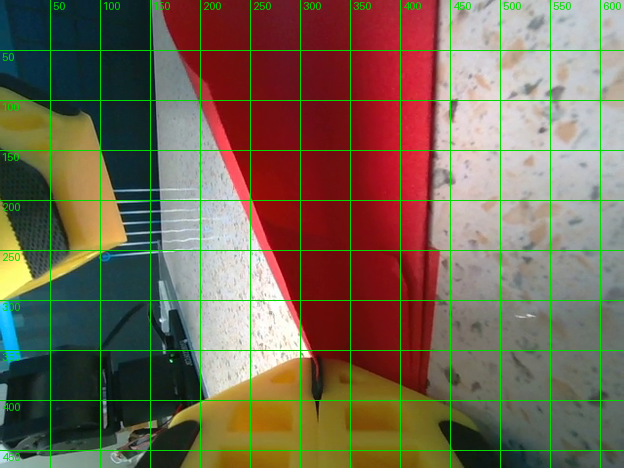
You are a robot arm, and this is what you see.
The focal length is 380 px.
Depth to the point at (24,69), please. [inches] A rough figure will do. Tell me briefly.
Approximately 20 inches.
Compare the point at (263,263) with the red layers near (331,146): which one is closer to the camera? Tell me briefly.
It looks like the red layers near (331,146) is nearer.
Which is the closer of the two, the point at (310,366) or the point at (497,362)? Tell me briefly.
It's the point at (497,362).
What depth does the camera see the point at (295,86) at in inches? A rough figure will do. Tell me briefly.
Its depth is about 3 inches.
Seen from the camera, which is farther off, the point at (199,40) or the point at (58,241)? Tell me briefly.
The point at (199,40), it's more distant.
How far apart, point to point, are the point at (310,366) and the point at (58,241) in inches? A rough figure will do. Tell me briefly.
Around 2 inches.
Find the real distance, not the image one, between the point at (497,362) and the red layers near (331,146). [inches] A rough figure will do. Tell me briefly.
Roughly 2 inches in a straight line.
